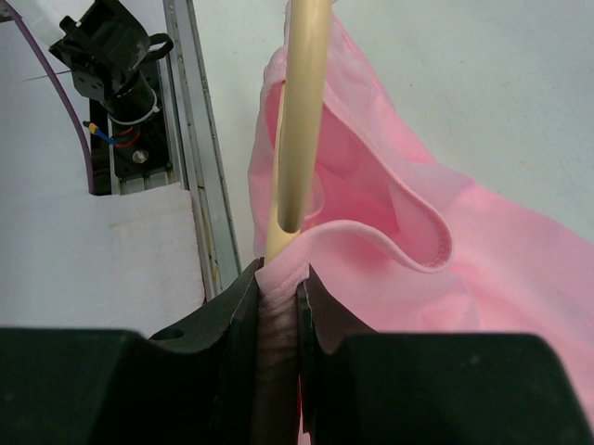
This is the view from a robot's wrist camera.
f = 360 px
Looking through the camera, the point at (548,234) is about thirty-nine centimetres away.
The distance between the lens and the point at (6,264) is forty-two centimetres.
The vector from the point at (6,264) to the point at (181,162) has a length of twenty-three centimetres.
